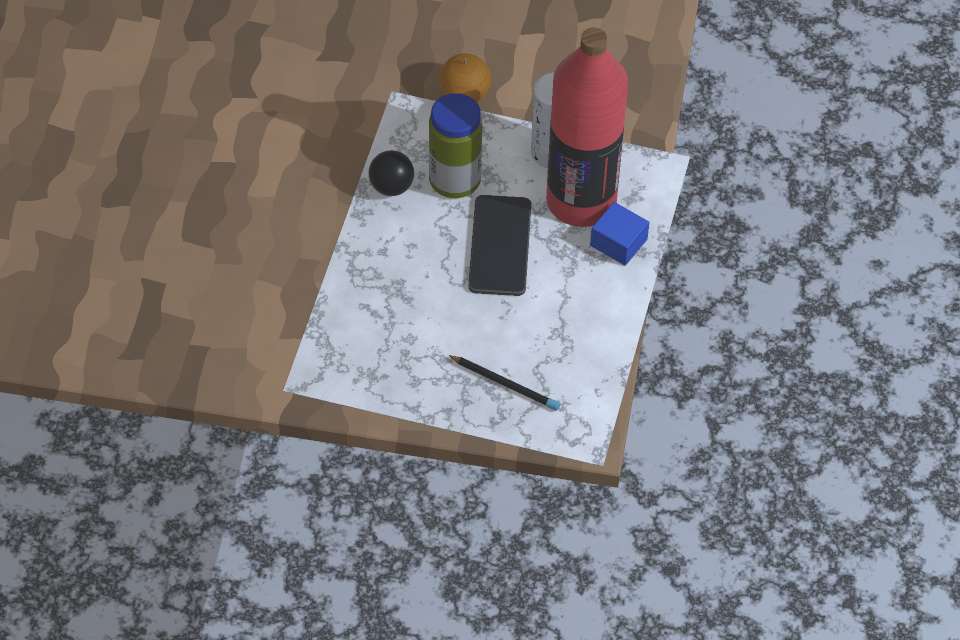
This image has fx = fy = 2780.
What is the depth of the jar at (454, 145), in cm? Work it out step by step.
True span ≈ 6.3 cm
Endpoints: (429, 145), (481, 145)
Span in the image = 481 - 429 = 52 px
Depth = focal length · true span / span in the image = 2780 · 6.3 / 52 = 336.8 cm
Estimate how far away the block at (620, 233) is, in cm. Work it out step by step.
True span ≈ 6.1 cm
Endpoints: (598, 221), (641, 246)
Span in the image = √((641 - 598)² + (246 - 221)²) = 50 px
Depth = focal length · true span / span in the image = 2780 · 6.1 / 50 = 339.2 cm
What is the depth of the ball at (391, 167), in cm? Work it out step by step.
True span ≈ 5.5 cm
Endpoints: (391, 150), (391, 195)
Span in the image = 195 - 150 = 45 px
Depth = focal length · true span / span in the image = 2780 · 5.5 / 45 = 339.8 cm
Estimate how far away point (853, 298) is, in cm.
413.5
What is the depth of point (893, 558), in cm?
389.1
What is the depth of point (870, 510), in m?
3.933
